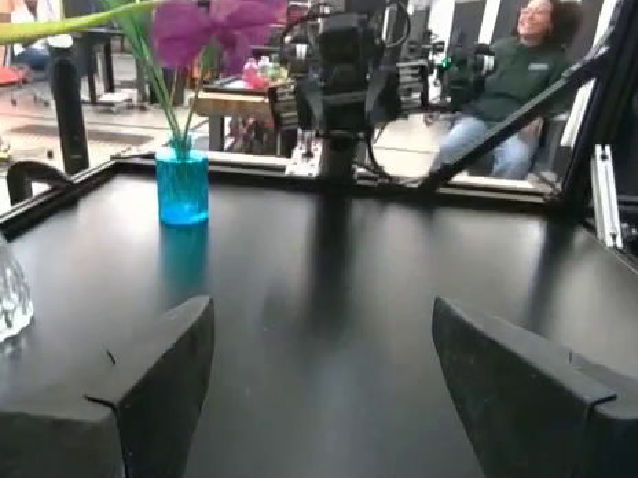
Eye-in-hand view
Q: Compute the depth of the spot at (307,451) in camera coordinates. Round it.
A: I'd say 0.27 meters.
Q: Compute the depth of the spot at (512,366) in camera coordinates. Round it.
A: I'd say 0.08 meters.
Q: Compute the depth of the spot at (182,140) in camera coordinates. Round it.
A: I'd say 0.52 meters.
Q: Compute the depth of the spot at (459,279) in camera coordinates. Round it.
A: I'd say 0.49 meters.
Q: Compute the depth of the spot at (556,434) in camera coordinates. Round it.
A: I'd say 0.07 meters.
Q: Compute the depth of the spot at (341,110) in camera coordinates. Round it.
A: I'd say 0.51 meters.
